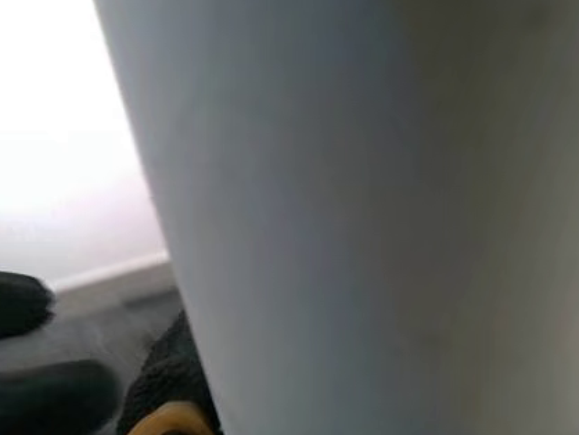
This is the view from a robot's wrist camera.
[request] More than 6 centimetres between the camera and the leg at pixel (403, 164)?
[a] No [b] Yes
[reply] a
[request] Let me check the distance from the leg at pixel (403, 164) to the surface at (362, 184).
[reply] 0.4 centimetres
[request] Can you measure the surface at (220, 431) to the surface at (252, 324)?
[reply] 2.1 centimetres
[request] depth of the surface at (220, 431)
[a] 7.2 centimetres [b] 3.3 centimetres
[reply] a
